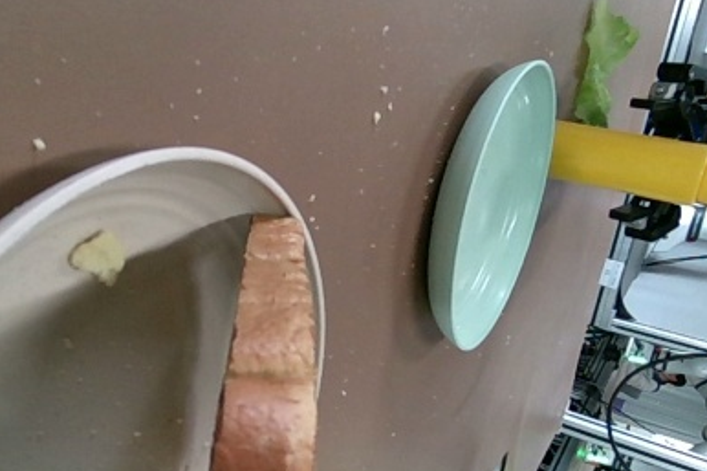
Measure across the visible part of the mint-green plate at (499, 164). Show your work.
Physical span ≈ 17.7 cm
Edges: (454, 341), (522, 65)
Span in pixels = √((522 − 454)² + (341 − 65)²) = 284 px
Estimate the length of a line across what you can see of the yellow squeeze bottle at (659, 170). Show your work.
Physical span ≈ 4.5 cm
Edges: (655, 199), (665, 139)
Span in pixels = √((665 − 655)² + (199 − 139)²) = 61 px
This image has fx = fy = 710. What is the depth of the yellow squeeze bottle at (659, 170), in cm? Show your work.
Distance from the camera = focal length × physical span / span in pixels = 710 × 4.5 / 61 = 52.4 cm
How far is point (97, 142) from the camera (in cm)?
19.0
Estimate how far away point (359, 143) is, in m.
0.324
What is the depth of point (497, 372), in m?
0.753
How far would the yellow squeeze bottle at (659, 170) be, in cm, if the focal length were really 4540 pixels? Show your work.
Distance from the camera = focal length × physical span / span in pixels = 4540 × 4.5 / 61 = 334.9 cm
